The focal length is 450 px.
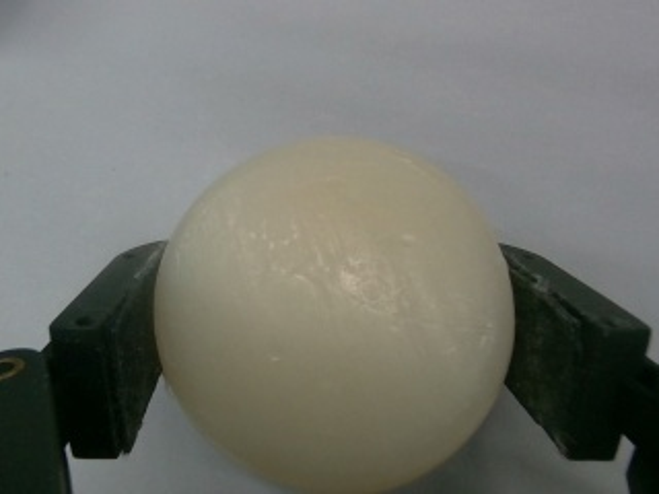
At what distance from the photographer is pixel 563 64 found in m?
0.13

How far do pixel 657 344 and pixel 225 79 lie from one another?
130 mm

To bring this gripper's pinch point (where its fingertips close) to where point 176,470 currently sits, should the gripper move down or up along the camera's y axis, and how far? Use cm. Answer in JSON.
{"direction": "down", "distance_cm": 4.5}

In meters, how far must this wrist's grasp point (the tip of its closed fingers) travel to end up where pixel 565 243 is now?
0.06

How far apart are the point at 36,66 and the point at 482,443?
0.563 feet

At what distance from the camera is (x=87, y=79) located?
137 millimetres

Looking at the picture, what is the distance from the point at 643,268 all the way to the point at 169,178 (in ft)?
0.40

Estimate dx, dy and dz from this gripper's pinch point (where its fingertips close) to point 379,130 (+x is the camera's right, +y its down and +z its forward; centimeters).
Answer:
(1.6, -3.9, 1.2)

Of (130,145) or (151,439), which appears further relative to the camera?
(130,145)

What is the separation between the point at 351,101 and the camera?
0.422 ft

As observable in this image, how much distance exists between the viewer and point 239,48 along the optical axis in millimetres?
137

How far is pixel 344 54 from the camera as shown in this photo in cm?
13.4

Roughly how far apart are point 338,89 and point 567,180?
2.55 inches

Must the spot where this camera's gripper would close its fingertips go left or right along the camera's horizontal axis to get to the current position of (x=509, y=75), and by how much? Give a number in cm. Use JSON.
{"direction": "right", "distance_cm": 5.1}

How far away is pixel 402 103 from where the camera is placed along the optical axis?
127 mm

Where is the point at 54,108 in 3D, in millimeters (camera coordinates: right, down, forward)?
(-88, -44, 134)

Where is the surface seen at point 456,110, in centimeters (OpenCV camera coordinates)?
(3.4, -3.7, 12.6)

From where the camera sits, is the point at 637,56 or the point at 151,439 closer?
the point at 151,439

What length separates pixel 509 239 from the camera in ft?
0.37

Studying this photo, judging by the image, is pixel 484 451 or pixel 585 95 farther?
pixel 585 95

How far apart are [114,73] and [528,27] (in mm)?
126

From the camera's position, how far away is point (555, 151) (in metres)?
0.12

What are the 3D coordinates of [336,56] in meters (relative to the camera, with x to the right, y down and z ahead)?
(0.002, -0.057, 0.134)

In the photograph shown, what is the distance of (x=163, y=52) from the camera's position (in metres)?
0.14

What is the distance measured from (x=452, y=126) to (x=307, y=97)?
4.1cm
